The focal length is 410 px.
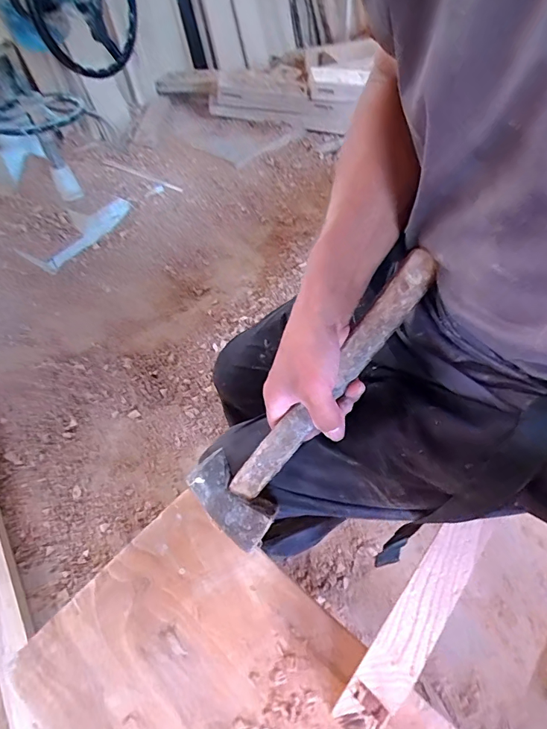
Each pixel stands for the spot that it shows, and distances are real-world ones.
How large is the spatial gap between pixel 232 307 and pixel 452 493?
111.8 cm

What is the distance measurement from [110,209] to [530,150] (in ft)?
5.119

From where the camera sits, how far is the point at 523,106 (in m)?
0.198

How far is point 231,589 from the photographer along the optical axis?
1.368 feet

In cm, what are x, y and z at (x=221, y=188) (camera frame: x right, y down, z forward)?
(-21.6, -73.4, 172.6)

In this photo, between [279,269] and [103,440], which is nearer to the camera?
[103,440]

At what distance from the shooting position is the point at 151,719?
35.6 centimetres

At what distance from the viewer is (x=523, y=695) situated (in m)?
0.740

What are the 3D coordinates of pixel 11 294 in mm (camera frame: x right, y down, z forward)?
(-870, -234, 1377)

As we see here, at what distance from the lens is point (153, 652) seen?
38.5 centimetres

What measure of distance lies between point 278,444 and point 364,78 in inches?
83.06

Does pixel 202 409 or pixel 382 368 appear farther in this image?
pixel 202 409

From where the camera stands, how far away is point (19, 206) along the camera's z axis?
1.467 metres

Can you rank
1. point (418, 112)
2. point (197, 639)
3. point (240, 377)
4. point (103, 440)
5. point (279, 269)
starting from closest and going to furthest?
point (418, 112) < point (197, 639) < point (240, 377) < point (103, 440) < point (279, 269)

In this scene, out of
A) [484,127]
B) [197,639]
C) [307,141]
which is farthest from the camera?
[307,141]

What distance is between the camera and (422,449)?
355mm

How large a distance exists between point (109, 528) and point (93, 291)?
0.811m

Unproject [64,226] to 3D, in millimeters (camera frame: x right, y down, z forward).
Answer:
(-715, -473, 1417)

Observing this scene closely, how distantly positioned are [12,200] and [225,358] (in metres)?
1.345

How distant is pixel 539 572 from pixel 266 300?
100.8 centimetres

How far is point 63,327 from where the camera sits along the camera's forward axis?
133.1 centimetres

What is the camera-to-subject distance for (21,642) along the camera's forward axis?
0.733 metres

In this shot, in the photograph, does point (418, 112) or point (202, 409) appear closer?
point (418, 112)
